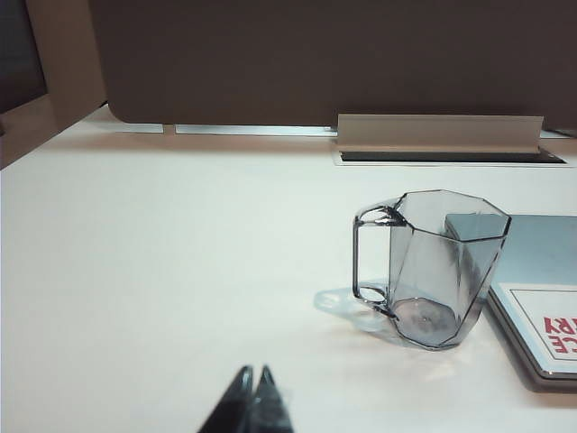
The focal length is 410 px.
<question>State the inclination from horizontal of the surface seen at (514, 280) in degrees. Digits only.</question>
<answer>1</answer>
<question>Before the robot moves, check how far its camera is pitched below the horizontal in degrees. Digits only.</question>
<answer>28</answer>
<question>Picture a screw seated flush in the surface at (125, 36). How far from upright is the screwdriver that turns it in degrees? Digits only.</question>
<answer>84</answer>
